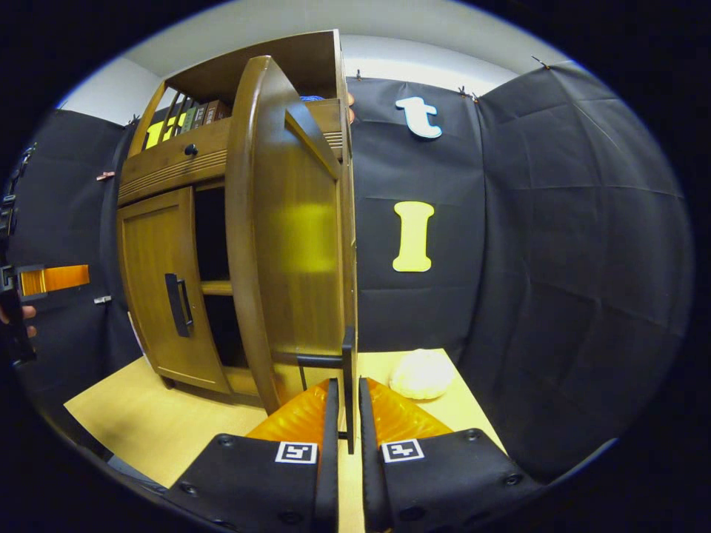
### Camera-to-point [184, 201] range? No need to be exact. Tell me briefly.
Roughly 330 mm.

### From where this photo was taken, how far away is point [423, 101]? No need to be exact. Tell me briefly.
819 mm or so.

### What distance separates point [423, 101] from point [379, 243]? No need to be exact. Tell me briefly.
About 814 mm apart.

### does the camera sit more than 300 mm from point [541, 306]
yep

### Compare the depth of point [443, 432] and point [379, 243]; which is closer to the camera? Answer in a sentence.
Point [443, 432] is nearer.

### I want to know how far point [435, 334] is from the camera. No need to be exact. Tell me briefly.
About 1026 mm from the camera.

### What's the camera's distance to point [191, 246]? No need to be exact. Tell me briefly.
347 mm from the camera.

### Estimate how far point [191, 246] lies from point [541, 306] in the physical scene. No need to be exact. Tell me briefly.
About 1024 mm.

